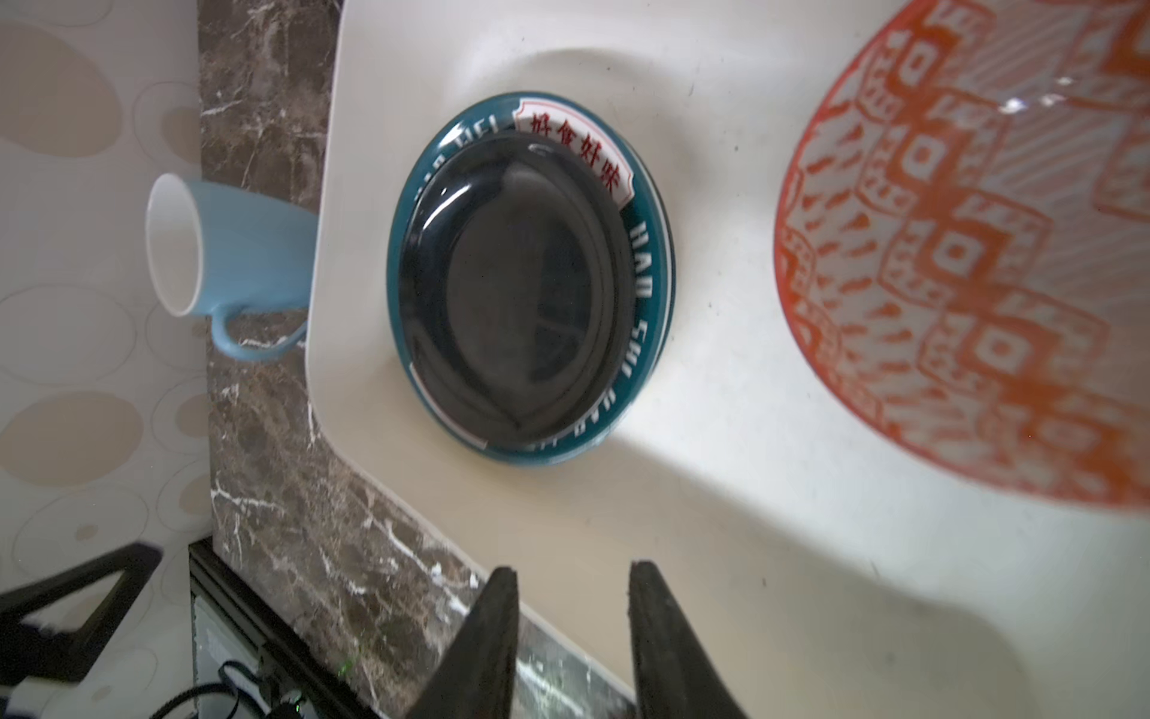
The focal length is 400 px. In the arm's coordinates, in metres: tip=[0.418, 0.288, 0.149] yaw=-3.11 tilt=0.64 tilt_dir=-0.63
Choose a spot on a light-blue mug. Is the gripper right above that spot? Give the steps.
Light-blue mug: pixel (229, 241)
Going straight down, the gripper lands at: (699, 438)
Gap right in the picture ≈ -0.269 m
Gap up in the picture ≈ 0.104 m
Picture right, in the arm's axes = (cos(yaw), sin(yaw)) = (cos(-3.11), sin(-3.11)) = (-1.000, -0.032)
Picture up, in the arm's axes = (-sin(yaw), cos(yaw)) = (0.032, -1.000)
Move = gap right * picture right + gap up * picture up = -0.269 * (-1.000, -0.032) + 0.104 * (0.032, -1.000) = (0.272, -0.095) m
New position = tip + move = (0.418, 0.288) + (0.272, -0.095) = (0.690, 0.193) m
Length of the move = sqrt(0.272^2 + (-0.095)^2) = 0.288 m
Lined up (within 0.02 m)? 0.288 >= 0.02, so no
